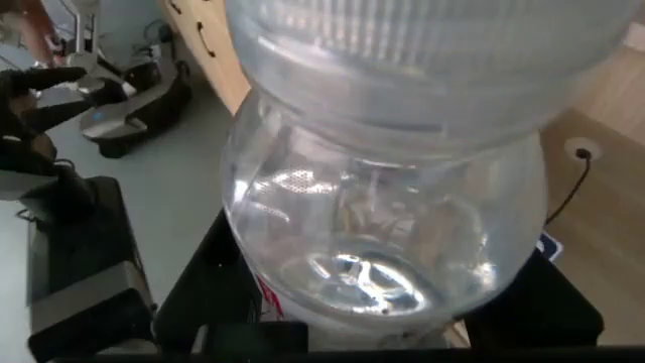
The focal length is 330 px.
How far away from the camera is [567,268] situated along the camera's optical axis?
0.481m

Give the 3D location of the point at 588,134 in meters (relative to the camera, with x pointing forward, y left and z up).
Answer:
(0.610, -0.492, 0.085)

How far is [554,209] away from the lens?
0.535 meters

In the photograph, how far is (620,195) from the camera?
531 millimetres

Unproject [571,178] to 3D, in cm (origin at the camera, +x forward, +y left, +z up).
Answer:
(56.6, -42.9, 0.2)

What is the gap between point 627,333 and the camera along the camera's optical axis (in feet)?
1.387

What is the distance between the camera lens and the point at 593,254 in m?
0.485

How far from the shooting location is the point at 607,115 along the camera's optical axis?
0.579 metres

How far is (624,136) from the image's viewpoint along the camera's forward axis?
573 mm

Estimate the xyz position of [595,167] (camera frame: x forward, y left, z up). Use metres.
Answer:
(0.571, -0.473, 0.021)

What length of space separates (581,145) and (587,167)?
0.177ft

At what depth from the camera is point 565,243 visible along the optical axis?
502 millimetres

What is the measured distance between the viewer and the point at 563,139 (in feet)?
2.022
